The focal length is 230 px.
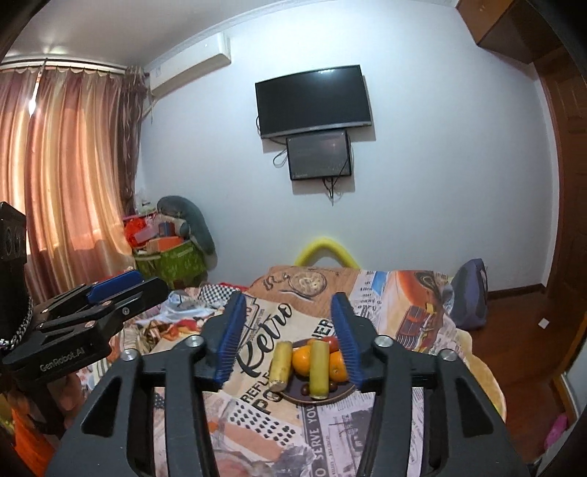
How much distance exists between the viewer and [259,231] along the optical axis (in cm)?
165.3

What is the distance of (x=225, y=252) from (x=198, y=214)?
37.0 centimetres

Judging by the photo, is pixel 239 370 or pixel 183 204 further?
pixel 183 204

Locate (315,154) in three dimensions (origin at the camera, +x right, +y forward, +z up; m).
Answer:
(0.176, 1.308, 0.540)

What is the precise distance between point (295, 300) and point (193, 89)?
6.144 feet

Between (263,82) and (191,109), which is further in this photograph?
(191,109)

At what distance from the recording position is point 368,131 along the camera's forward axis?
1.240 metres

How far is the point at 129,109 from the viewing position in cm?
146.3

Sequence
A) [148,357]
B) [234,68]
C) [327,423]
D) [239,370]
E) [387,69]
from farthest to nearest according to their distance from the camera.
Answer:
[234,68]
[387,69]
[239,370]
[327,423]
[148,357]

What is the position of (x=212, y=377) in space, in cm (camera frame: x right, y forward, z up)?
(-2.6, 6.6, -4.7)

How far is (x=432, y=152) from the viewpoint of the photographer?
1142 millimetres

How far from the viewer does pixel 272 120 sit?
1.327m

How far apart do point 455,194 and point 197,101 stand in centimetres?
206.3

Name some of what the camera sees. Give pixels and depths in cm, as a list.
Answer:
- plate (291, 397): 34.7 cm
- cloth (256, 425): 29.8 cm

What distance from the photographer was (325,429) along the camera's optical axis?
27.7cm

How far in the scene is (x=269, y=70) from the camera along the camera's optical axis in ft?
4.231

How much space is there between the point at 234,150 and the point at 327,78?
32.98 inches

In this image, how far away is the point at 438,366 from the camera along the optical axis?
0.062 metres
